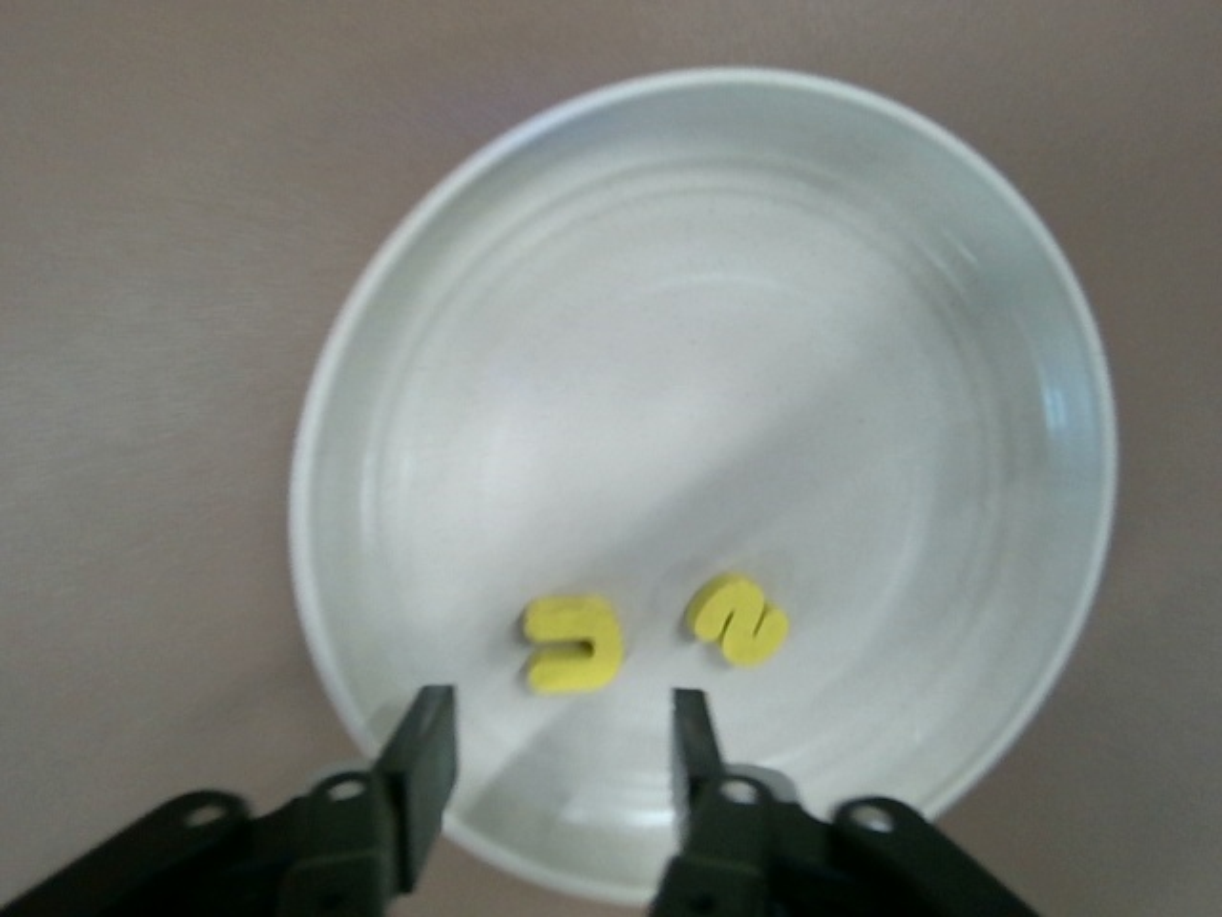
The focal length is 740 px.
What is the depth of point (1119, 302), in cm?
20.0
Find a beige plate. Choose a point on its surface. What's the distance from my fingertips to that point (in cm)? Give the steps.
Where the fingertips would meet: at (567, 730), depth ≈ 16.4 cm
Beige plate: at (764, 285), depth ≈ 18.0 cm
Forward = object depth − fingertip depth = 18.0 − 16.4 = 1.6 cm
Right of the fingertips ≈ 4.7 cm
Down from the fingertips ≈ -10.3 cm
Straight-line distance = √(forward² + right² + down²) = √(1.6² + 4.7² + (-10.3)²) = 11.4 cm
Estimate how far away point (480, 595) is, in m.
0.18
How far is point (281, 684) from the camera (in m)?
0.19
